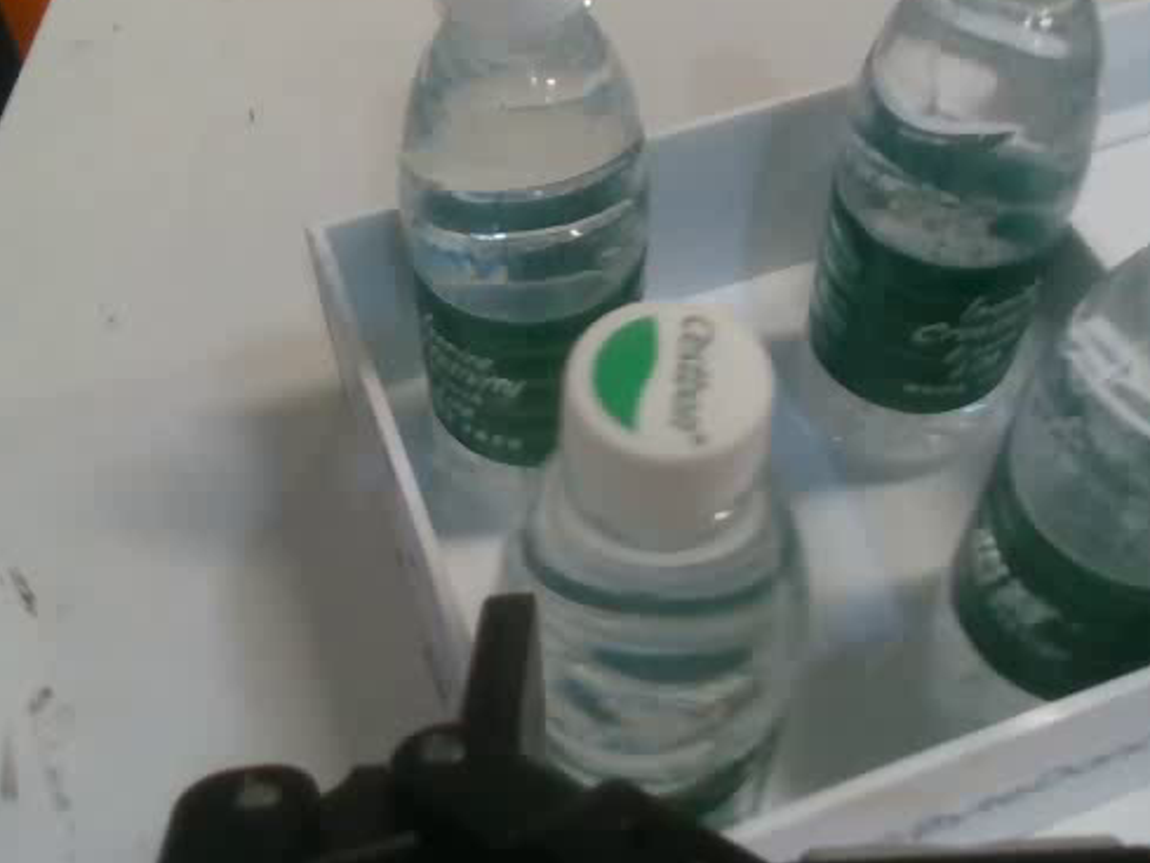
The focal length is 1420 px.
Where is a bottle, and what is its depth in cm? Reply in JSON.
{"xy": [654, 549], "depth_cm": 22.3}
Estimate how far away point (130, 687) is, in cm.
38.3
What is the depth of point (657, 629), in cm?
23.5
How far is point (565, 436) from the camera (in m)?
0.217
